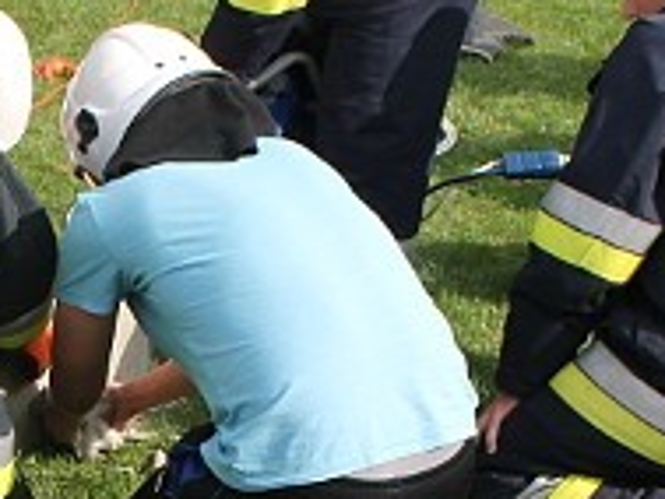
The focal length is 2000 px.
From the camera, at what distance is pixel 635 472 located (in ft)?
13.5

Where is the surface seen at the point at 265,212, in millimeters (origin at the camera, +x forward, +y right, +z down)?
(3510, -117, -64)

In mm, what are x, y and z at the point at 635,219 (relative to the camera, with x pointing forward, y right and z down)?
(3980, 566, -58)

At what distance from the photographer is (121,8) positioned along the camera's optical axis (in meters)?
7.14

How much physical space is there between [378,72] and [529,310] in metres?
1.02

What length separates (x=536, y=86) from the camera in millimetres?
6785

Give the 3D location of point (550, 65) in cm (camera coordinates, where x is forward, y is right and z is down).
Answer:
(698, 72, -63)

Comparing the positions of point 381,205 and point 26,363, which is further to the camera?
point 381,205

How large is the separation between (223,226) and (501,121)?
3.08 metres

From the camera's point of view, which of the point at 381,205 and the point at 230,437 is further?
the point at 381,205

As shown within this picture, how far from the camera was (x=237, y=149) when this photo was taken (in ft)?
11.9

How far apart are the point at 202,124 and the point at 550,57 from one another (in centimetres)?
360

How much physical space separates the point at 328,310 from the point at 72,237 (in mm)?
501

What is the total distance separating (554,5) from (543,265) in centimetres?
361

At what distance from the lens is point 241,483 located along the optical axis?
3.46m

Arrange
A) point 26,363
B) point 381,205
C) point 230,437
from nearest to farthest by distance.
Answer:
point 230,437 → point 26,363 → point 381,205

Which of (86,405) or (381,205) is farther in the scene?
(381,205)

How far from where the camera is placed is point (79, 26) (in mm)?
6941

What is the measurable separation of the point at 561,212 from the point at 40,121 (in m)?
2.45

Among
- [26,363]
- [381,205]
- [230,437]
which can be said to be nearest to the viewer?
[230,437]

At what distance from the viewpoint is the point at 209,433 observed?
12.0 feet

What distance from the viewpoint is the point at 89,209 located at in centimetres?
357

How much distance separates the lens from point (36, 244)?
377 cm
